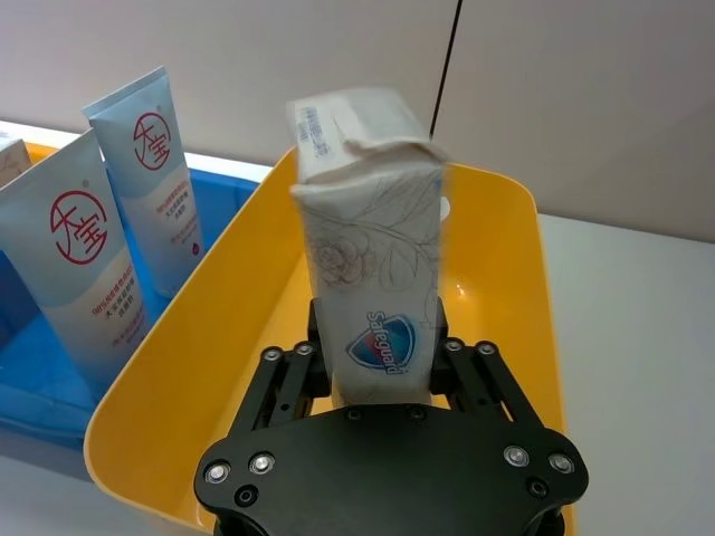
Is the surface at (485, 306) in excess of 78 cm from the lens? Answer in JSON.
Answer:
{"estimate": false}
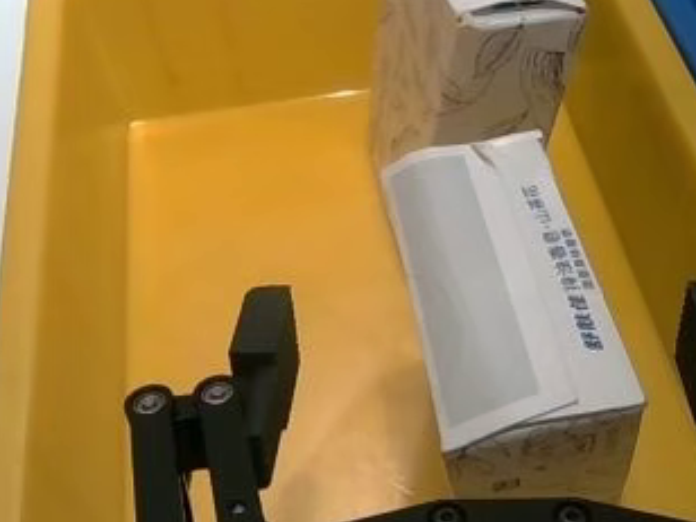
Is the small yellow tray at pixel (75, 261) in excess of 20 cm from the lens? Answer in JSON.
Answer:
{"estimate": true}
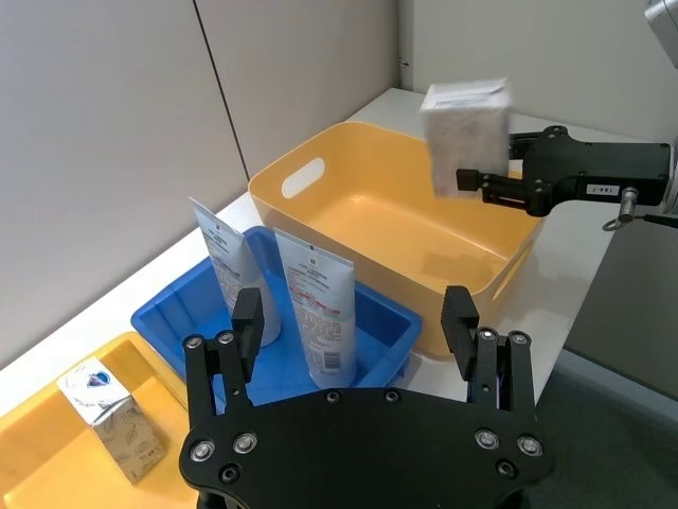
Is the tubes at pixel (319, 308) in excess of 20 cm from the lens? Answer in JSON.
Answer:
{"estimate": true}
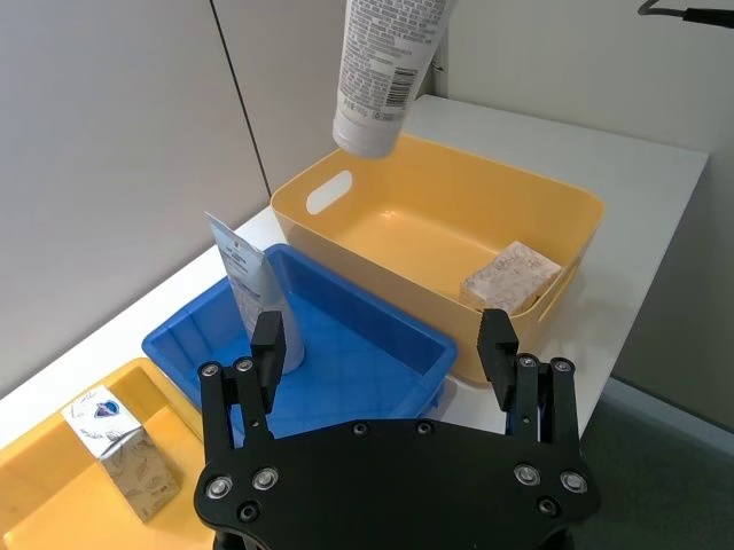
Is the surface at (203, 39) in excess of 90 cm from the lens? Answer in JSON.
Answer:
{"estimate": false}
